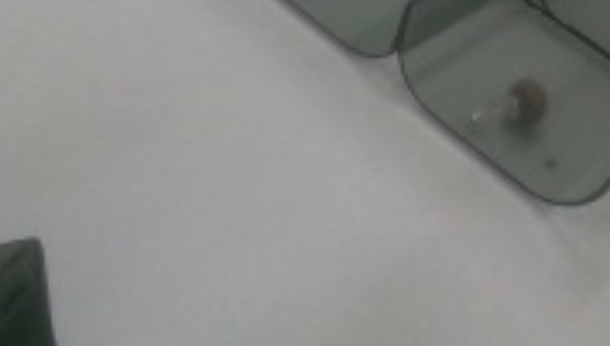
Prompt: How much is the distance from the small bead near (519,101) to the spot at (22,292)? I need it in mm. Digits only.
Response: 120

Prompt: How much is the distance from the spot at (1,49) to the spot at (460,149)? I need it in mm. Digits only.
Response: 116

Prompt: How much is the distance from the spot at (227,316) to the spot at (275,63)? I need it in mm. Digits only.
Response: 75

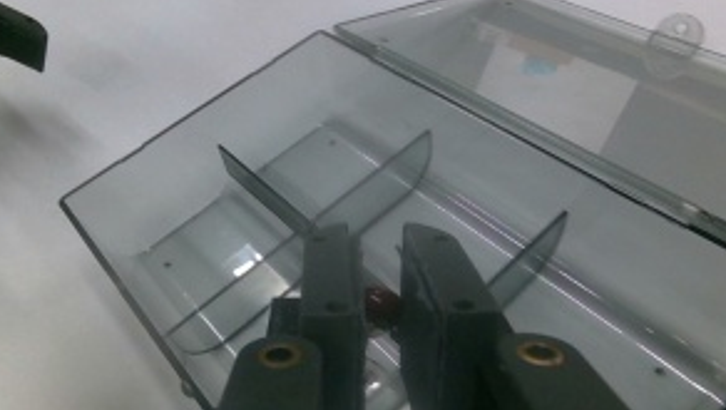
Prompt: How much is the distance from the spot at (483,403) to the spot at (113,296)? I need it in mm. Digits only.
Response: 178

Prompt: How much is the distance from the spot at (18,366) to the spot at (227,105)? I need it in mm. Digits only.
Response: 126

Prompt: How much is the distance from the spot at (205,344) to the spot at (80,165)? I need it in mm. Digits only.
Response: 131

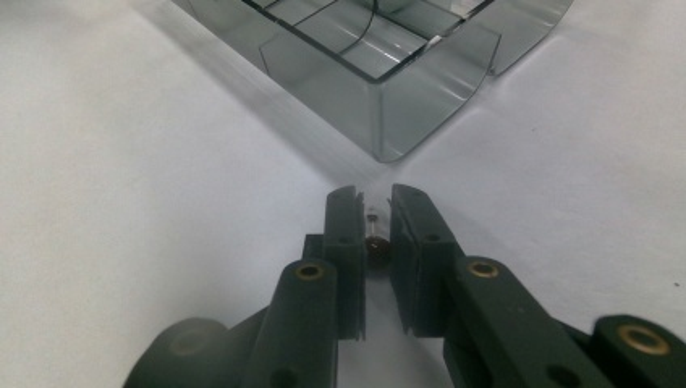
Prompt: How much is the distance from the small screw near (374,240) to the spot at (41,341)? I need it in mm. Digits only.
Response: 107

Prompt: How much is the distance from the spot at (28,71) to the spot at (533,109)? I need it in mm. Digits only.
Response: 242

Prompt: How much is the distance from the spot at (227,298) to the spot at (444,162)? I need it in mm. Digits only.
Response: 86

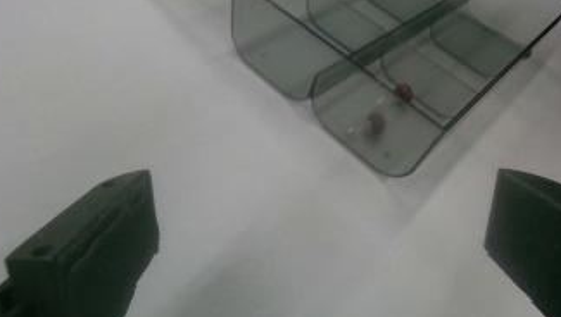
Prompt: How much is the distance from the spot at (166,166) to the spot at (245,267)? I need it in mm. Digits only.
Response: 57

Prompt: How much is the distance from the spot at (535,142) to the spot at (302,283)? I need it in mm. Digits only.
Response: 165

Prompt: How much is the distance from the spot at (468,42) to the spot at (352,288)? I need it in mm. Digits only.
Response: 194

